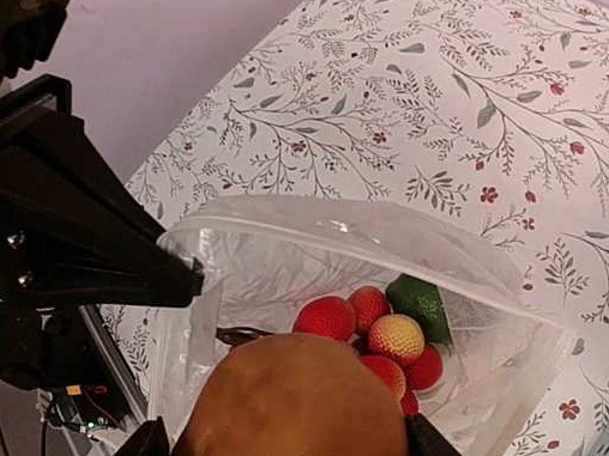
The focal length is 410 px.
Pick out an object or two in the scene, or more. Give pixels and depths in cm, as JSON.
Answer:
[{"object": "brown potato", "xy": [294, 424], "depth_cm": 7.1}]

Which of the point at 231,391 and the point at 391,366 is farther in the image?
the point at 391,366

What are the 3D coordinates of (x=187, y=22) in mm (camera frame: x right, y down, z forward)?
(-162, -293, 512)

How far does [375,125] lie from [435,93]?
75 millimetres

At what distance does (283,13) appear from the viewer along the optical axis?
0.609 metres

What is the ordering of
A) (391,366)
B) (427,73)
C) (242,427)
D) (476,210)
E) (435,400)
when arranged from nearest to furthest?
(242,427)
(391,366)
(435,400)
(476,210)
(427,73)

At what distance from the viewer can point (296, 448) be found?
0.068 metres

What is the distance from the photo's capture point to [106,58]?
1.517ft

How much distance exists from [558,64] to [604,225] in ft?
0.626

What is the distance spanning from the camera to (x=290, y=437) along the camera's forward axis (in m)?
0.070

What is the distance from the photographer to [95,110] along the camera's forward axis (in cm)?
49.2

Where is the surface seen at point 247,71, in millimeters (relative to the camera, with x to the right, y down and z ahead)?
(-77, -219, 537)

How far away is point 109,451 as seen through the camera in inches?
14.77

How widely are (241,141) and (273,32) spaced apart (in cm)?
19.7

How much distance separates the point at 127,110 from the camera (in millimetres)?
526

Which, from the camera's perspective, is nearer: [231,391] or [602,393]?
[231,391]

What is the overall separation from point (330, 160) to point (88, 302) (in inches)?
12.76

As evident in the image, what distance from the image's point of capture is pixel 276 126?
471 mm
